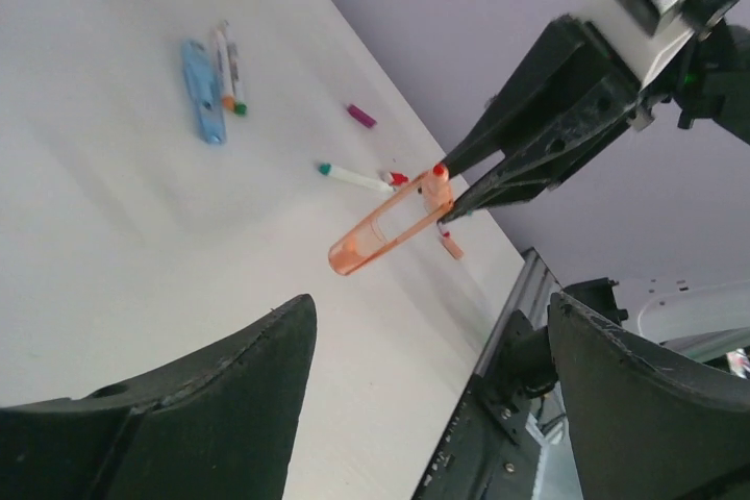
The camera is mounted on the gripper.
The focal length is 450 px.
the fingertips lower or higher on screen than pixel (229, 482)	higher
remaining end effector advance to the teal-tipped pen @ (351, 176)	0.29 meters
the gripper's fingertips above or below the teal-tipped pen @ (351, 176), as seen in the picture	below
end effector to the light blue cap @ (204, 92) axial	0.27 meters
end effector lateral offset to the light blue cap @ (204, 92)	0.20 meters to the left
